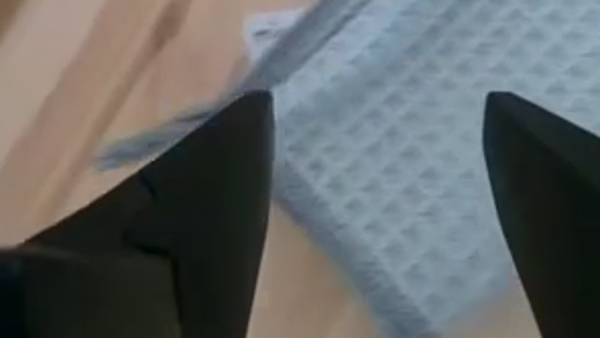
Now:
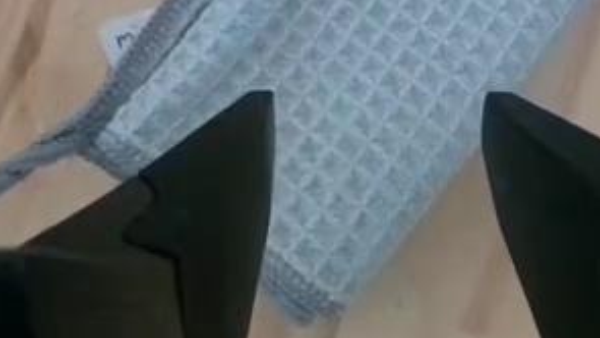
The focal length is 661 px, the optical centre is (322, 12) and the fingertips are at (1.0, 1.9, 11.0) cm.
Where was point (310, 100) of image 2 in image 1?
[438, 128]
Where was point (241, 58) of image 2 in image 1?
[378, 74]
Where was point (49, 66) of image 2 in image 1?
[186, 47]
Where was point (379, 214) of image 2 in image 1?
[496, 250]
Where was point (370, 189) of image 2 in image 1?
[491, 225]
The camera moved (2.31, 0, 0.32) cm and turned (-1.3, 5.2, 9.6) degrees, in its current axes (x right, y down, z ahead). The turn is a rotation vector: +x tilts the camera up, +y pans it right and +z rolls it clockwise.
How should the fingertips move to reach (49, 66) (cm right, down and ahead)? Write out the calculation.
Match in image 1: (186, 47)
Lens distortion: small
Corrected for the turn = (186, 47) rotated by (1.3, -5.2, -9.6) degrees = (129, 60)
Parallax in x = 129 − 49 = 80 px
Pixels from centre = 129 − 322 = -193 px
Depth = (focal length × move right − pixels from centre × move ahead) / parallax = (661 × 2.31 − (-193) × 0.32) / 80 = (1526.91 − (-61.76)) / 80 = 1588.67 / 80 = 19.9 cm
Right of the camera = (x − centre x) × depth / focal length = (49 − 322) × 19.9 / 661 = -8.2 cm
Down from the camera = (y − centre y) × depth / focal length = (66 − 12) × 19.9 / 661 = 1.6 cm
Offset = (right, down, depth) − fingertips = (-8.2, 1.6, 19.9) − (1.0, 1.9, 11.0) = (-9.2, -0.3, 8.9) cm
Between the fingers? no
